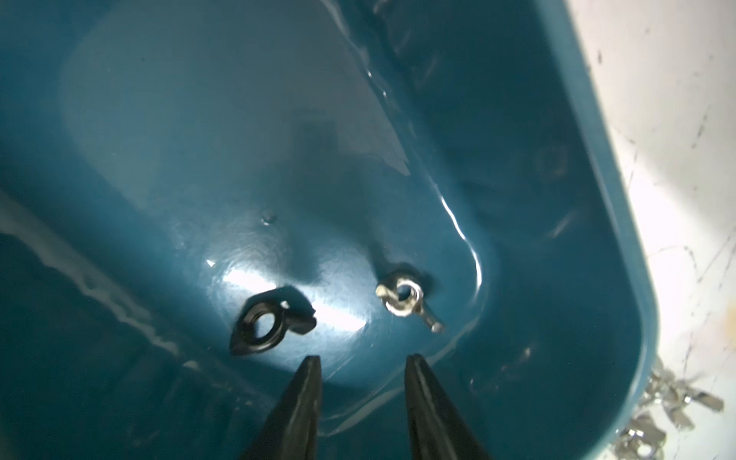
Is the surface at 214,233 or is the silver wing nut at pixel 404,299 the farther one from the camera?
silver wing nut at pixel 404,299
Next, the distance between the surface at 206,291 and the silver wing nut at pixel 404,299. Measure in centimetres.
9.1
i need the depth for the black wing nut at pixel 267,326
Measure in centimetres.
12.0
